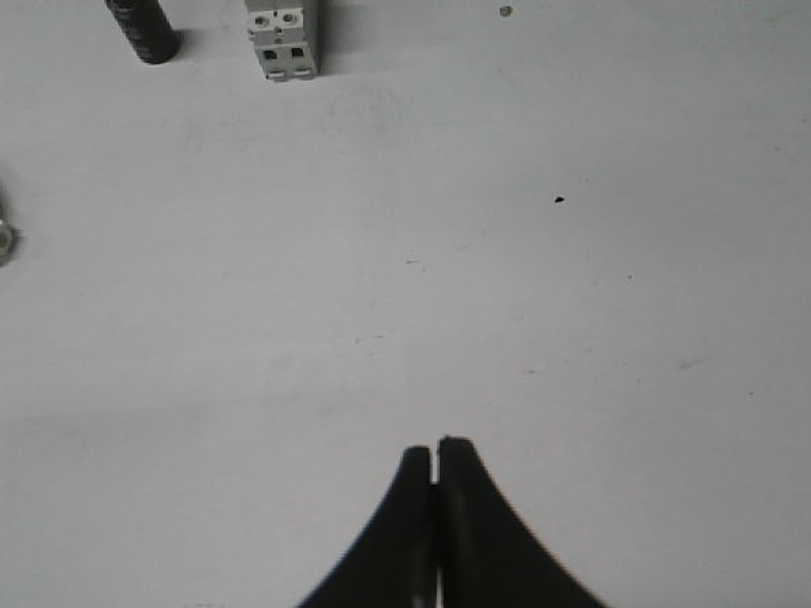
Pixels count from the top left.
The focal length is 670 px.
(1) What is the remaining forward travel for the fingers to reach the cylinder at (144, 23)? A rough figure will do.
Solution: 38 cm
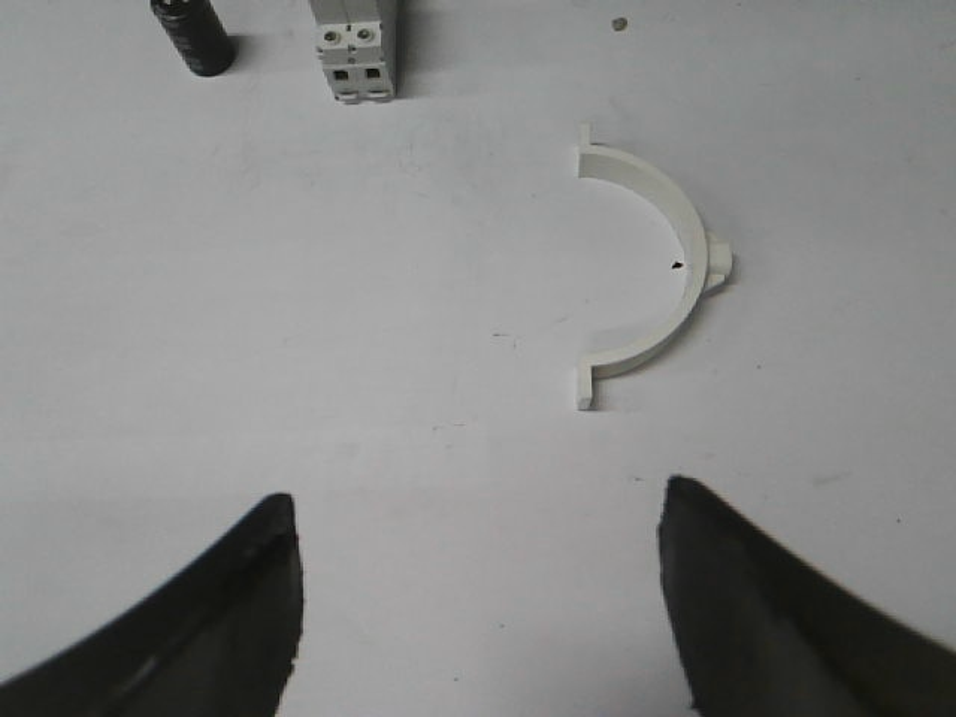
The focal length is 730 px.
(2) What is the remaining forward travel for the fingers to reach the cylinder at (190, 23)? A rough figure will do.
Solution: 34 cm
